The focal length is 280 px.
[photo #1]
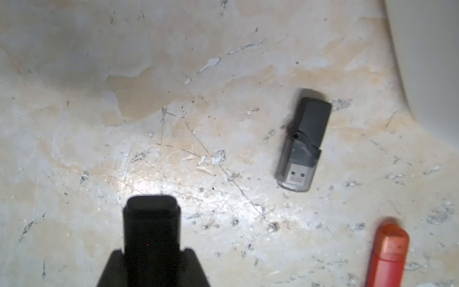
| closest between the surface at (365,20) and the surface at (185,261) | the surface at (185,261) |
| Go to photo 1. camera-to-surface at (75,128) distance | 15.9 cm |
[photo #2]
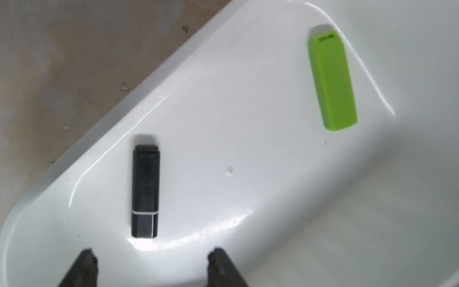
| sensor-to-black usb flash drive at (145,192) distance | 17.7 cm |
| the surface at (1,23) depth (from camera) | 14.0 cm |
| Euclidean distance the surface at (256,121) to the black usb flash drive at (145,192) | 8.4 cm |
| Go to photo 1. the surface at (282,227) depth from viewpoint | 20.7 cm |
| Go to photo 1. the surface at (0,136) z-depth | 15.0 cm |
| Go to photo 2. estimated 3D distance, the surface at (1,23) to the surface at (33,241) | 12.4 cm |
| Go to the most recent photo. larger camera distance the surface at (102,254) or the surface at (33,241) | the surface at (102,254) |
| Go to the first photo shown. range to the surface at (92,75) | 15.2 cm |
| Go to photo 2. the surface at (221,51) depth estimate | 17.7 cm |
